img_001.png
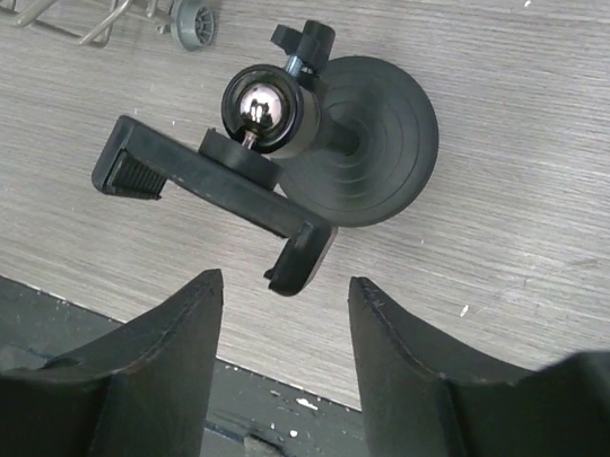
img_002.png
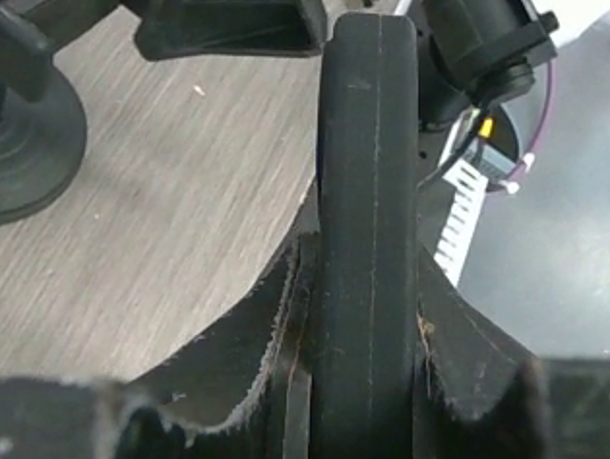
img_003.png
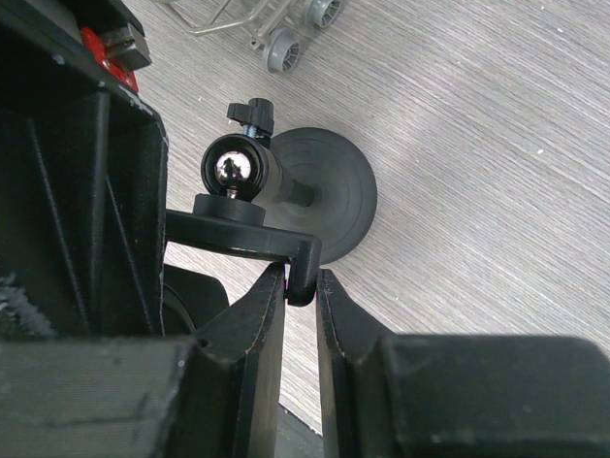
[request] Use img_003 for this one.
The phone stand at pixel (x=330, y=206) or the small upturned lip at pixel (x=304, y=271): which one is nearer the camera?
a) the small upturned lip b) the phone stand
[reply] a
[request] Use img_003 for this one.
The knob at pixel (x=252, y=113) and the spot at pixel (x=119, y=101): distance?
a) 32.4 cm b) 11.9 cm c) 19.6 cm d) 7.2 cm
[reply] d
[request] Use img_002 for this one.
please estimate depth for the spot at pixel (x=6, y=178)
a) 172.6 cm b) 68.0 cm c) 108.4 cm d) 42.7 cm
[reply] d
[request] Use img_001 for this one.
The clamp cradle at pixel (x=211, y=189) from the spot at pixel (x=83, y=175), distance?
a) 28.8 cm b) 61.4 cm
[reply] a
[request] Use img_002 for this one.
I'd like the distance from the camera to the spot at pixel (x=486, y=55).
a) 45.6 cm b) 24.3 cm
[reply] a
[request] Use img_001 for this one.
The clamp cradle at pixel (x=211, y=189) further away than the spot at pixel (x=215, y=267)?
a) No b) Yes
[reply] a
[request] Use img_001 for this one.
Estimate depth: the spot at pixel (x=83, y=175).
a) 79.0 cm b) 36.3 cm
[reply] b
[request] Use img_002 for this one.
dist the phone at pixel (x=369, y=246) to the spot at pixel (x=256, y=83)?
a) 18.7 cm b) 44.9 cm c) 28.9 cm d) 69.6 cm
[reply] b
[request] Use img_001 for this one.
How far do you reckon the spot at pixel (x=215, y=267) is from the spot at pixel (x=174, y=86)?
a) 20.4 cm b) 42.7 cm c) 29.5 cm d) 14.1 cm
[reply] d
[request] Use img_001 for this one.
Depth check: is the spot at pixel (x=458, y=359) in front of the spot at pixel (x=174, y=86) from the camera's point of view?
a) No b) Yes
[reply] b
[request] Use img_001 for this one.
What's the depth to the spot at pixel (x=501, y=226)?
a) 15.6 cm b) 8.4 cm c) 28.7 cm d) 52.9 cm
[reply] c
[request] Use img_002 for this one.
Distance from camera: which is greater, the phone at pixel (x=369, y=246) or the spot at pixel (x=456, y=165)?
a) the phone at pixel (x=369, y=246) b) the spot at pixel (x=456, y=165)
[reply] b
